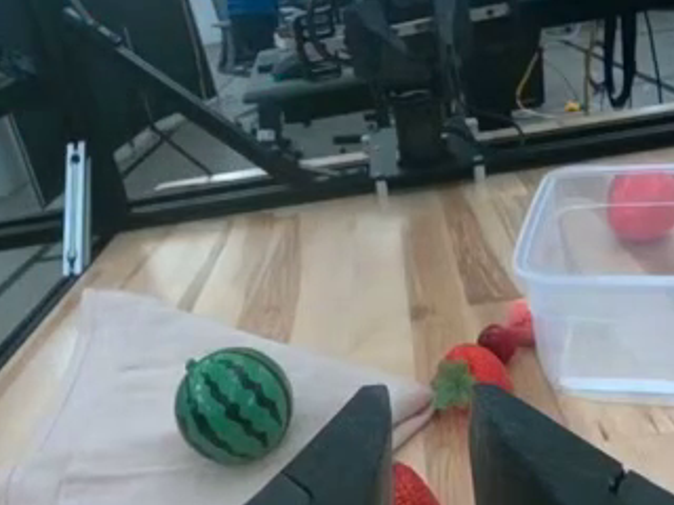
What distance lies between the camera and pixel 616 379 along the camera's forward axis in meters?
0.359

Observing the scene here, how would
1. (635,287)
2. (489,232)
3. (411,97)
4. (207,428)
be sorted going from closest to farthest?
(635,287) → (207,428) → (489,232) → (411,97)

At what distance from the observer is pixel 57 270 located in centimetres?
72.0

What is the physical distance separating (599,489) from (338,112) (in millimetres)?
1093

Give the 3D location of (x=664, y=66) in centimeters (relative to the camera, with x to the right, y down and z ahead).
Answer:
(217.0, -123.1, 450.3)

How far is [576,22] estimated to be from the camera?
112.2 centimetres

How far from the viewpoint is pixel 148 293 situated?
62.6cm

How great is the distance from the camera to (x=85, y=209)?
2.403ft

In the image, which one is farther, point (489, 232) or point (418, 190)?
point (418, 190)

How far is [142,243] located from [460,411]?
1.553 ft

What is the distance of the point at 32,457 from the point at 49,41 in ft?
1.545

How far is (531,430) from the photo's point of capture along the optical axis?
0.084 metres

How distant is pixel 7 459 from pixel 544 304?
334 mm

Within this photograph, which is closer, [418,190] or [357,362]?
[357,362]

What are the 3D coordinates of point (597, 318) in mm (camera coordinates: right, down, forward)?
(131, 33, 337)

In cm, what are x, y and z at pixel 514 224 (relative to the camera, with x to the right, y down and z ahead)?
(16.2, -2.5, 61.8)

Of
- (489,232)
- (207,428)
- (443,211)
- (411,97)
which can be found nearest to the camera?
(207,428)

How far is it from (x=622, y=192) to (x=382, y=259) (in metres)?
0.210

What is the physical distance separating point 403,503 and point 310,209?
0.483 metres

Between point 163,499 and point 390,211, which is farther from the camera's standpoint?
point 390,211

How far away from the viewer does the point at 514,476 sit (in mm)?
79

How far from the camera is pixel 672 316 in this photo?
1.051 ft

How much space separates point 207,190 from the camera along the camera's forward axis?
83.5 centimetres
